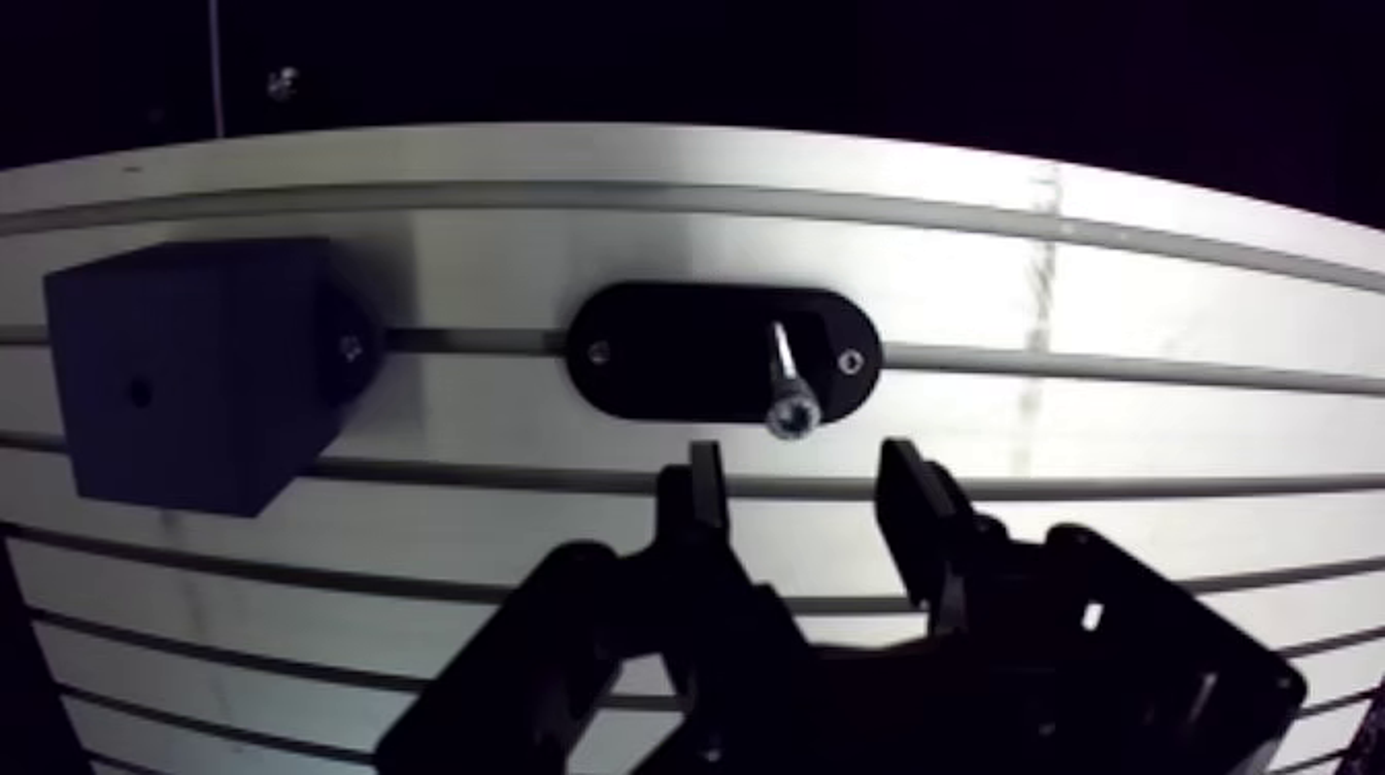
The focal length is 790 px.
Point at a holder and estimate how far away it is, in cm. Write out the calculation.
Location: (681, 355)
Edges: (563, 342), (882, 371)
Apparent size = √((882 - 563)² + (371 - 342)²) = 320 px
Physical size ≈ 10.5 cm
Depth = focal length · physical size / apparent size = 790 · 10.5 / 320 = 25.9 cm
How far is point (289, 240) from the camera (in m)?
0.249
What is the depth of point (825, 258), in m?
0.256
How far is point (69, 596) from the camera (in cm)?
30.4
